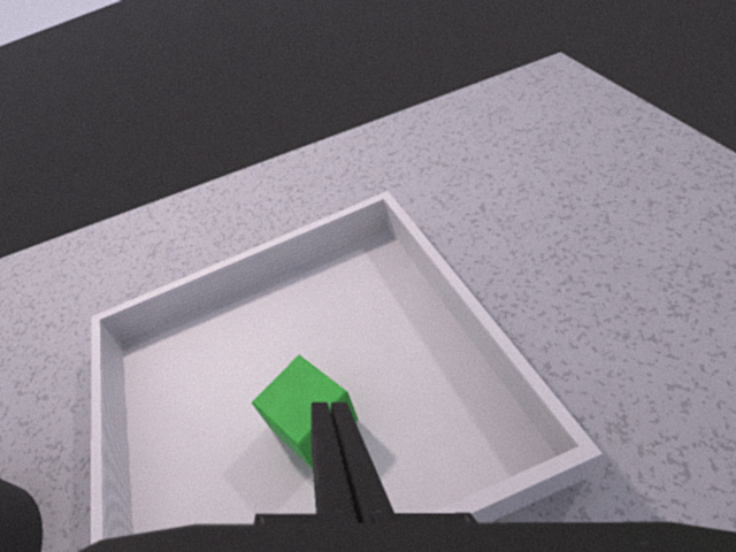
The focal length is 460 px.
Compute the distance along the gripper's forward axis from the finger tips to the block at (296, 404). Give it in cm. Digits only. 8.7
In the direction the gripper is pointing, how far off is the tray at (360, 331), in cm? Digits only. 15.2
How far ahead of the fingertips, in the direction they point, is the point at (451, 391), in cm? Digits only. 11.0
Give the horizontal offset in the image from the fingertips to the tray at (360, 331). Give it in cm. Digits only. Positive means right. +3.1
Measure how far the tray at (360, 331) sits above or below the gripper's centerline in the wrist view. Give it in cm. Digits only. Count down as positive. -2.1
